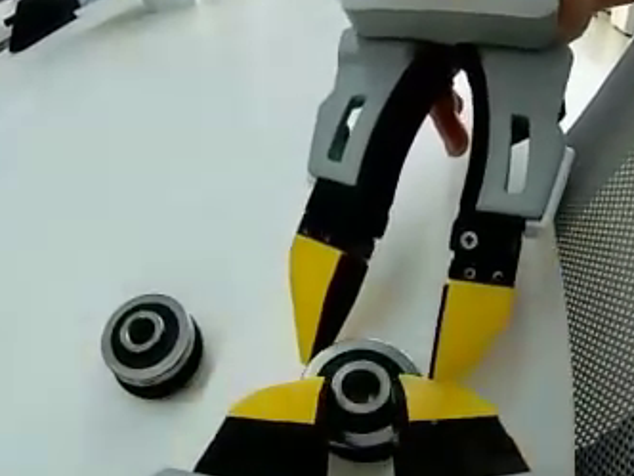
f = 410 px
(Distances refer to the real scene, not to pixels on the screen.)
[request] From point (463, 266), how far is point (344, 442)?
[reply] ~0.070 m
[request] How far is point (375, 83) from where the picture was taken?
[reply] ~0.141 m
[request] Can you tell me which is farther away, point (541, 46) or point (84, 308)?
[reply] point (84, 308)
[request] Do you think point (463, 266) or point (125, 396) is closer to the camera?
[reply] point (463, 266)
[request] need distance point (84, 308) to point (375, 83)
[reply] ~0.175 m
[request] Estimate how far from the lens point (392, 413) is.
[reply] ~0.124 m
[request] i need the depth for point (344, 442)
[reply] ~0.121 m
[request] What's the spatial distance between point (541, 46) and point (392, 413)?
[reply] ~0.134 m
